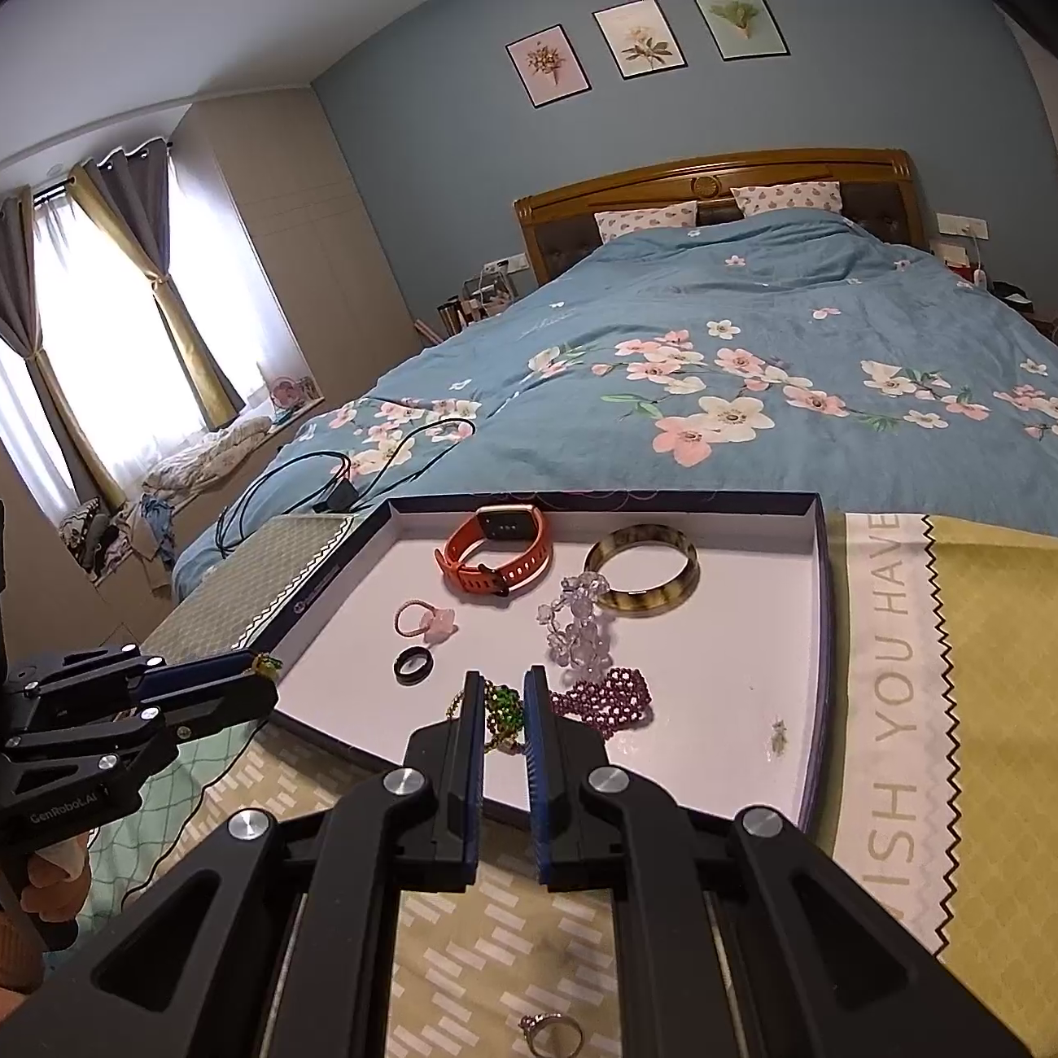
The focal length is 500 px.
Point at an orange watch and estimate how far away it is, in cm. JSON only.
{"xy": [518, 519], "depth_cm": 31.4}
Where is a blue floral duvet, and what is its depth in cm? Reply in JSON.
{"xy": [780, 351], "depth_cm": 65.1}
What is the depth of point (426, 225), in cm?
228.4
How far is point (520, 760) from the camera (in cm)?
20.0
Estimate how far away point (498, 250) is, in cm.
221.5
